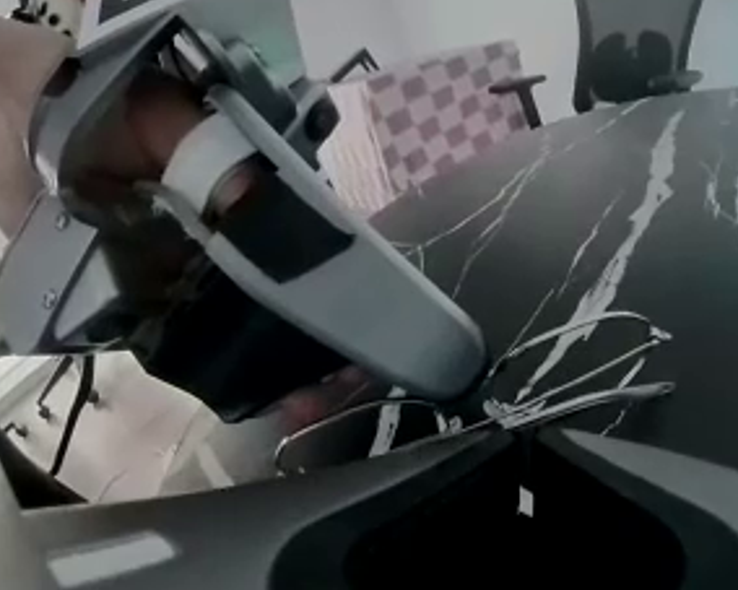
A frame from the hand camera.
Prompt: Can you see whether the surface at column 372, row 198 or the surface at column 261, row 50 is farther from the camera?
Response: the surface at column 372, row 198

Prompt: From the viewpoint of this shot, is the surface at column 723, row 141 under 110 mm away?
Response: no

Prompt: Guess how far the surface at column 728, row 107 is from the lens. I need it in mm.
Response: roughly 259 mm

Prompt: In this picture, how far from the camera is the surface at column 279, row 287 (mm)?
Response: roughly 100 mm

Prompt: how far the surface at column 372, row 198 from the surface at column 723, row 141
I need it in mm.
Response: roughly 1233 mm

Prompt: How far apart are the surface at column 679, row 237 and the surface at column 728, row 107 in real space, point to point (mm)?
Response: roughly 277 mm

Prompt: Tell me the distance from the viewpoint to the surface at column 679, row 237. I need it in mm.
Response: roughly 163 mm

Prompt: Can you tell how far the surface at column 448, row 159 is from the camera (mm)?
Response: roughly 1295 mm

